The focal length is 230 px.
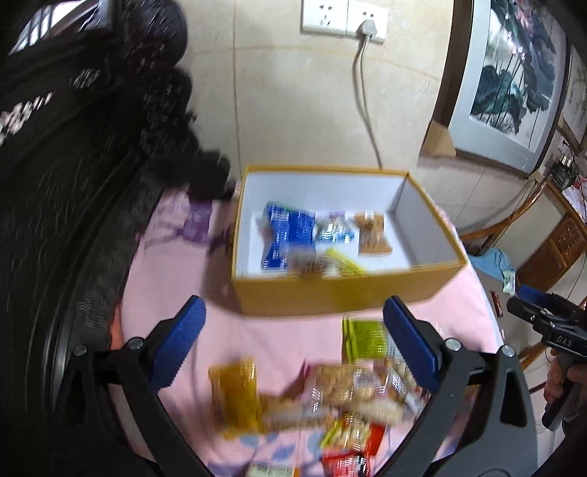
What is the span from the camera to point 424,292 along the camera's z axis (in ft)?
1.007

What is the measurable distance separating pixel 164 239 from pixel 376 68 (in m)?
0.570

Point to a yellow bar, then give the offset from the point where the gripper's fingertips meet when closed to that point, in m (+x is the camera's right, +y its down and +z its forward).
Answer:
(343, 262), offset (0.086, 0.015, 0.247)

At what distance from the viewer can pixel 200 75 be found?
1.139 feet

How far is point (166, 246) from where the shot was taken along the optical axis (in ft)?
1.294

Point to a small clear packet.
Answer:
(332, 230)

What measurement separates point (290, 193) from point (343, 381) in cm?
33.2

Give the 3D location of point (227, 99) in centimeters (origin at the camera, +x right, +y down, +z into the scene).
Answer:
(-13.8, -28.3, 39.8)

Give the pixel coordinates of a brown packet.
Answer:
(372, 235)

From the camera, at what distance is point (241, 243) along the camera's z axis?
302 mm

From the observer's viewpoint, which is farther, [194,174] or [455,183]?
[455,183]

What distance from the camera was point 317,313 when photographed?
0.312 meters

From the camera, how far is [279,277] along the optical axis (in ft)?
0.752

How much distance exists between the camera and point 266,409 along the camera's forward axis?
0.213 meters

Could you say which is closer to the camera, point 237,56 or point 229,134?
point 237,56

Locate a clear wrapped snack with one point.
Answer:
(304, 260)

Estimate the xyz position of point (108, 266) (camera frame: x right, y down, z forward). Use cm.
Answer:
(-28.4, 5.0, 25.7)

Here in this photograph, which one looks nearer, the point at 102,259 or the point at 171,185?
the point at 102,259

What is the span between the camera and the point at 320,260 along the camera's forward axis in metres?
0.214

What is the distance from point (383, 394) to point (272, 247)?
0.917 feet

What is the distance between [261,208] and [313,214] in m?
0.109

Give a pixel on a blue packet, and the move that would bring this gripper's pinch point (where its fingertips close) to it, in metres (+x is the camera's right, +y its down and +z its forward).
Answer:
(288,235), offset (-0.008, -0.033, 0.254)
